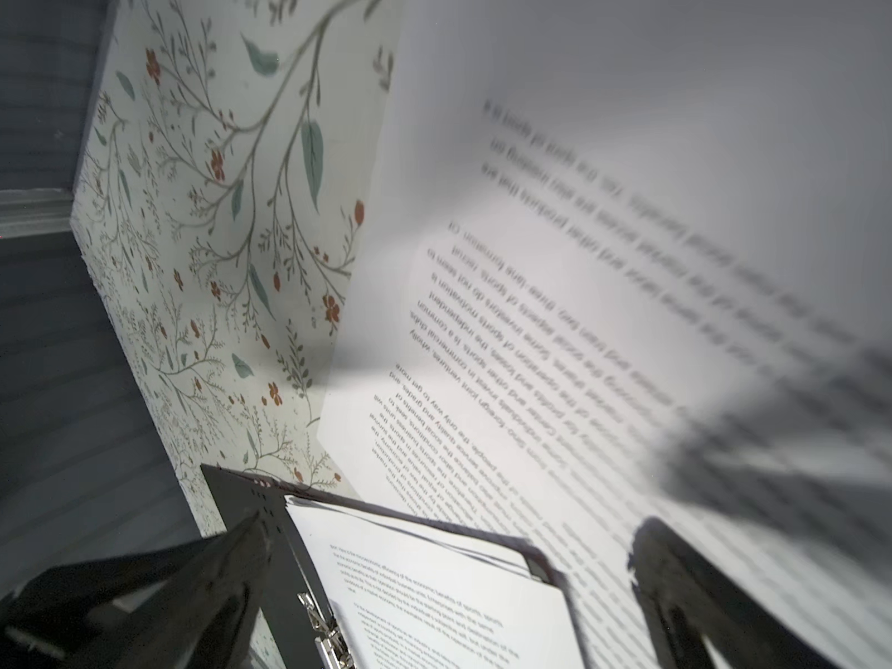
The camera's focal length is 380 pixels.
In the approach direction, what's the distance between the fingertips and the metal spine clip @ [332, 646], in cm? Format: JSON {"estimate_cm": 10.4}
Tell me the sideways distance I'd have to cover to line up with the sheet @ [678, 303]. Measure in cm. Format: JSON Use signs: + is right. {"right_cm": 5.2}
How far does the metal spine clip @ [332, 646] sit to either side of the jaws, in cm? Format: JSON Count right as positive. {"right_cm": -9.7}
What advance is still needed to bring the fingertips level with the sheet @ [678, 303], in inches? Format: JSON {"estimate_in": 0.6}
